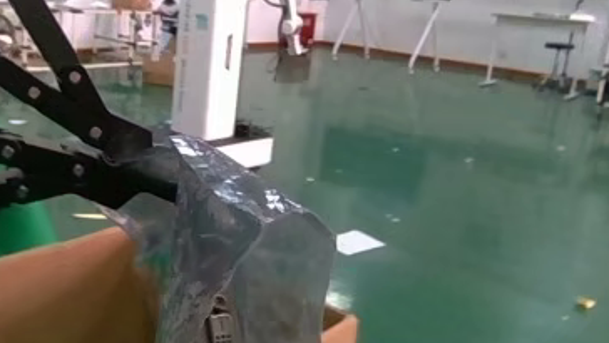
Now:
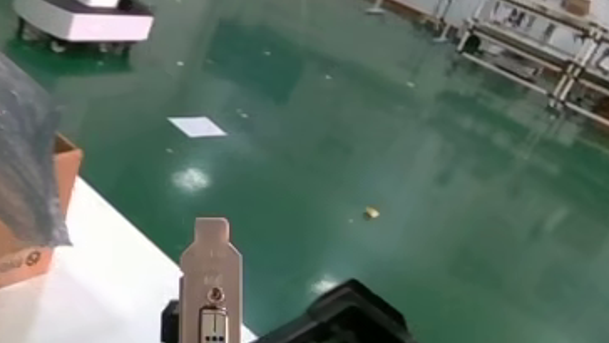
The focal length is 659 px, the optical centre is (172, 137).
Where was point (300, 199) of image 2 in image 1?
[491, 304]
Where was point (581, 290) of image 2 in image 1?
out of view
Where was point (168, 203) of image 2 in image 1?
hidden
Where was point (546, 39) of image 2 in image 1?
out of view
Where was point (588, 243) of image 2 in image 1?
out of view
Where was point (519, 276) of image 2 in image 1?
out of view
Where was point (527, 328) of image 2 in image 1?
out of view
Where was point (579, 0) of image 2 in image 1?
out of view
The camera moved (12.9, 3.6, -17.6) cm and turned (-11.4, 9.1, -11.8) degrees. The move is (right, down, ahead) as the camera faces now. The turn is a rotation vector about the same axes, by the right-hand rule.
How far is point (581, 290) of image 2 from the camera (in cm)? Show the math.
In image 1: out of view, so can't triangulate
Estimated depth ~ 286.8 cm
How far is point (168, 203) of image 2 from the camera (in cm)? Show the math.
In image 1: hidden, so can't triangulate
Estimated depth ~ 249.8 cm
